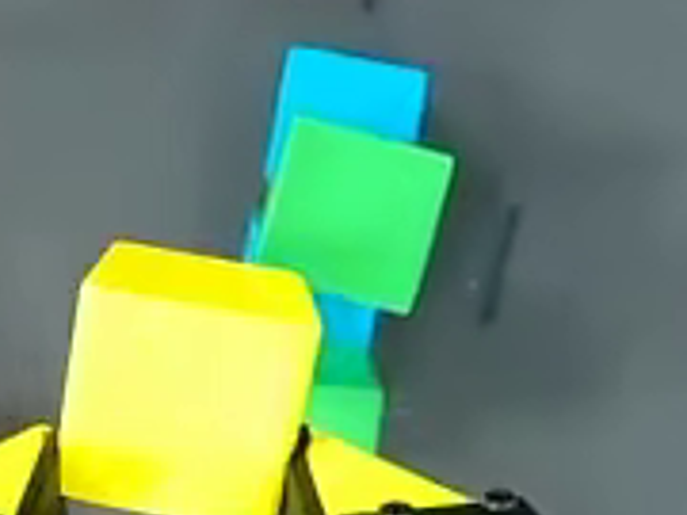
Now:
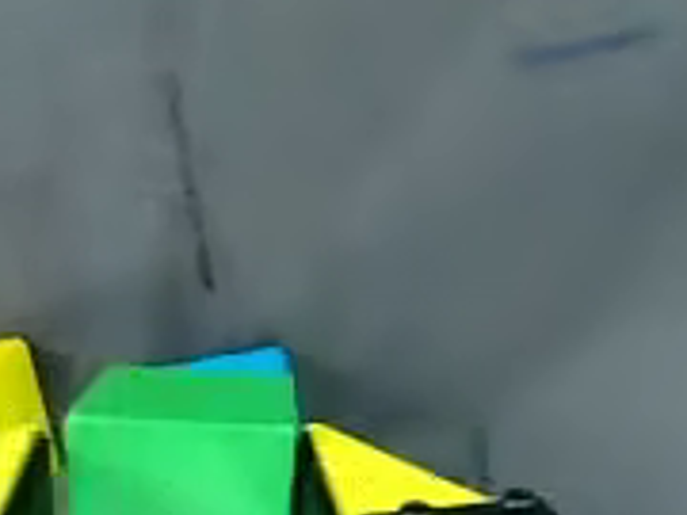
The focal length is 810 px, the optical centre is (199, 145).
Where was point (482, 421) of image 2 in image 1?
[518, 200]
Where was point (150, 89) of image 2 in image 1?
out of view
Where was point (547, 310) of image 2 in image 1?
[592, 140]
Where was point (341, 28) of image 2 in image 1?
out of view
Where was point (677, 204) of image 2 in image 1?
out of view
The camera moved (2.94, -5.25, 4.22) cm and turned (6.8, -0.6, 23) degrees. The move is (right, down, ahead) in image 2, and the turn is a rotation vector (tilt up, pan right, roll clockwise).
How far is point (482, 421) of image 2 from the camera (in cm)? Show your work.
Same point in image 1: (518, 200)
Lens distortion: too large to triangulate
Depth by eye ~ 15.0 cm
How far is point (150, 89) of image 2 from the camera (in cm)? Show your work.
Same point in image 1: out of view, so can't triangulate
Depth by eye ~ 16.0 cm
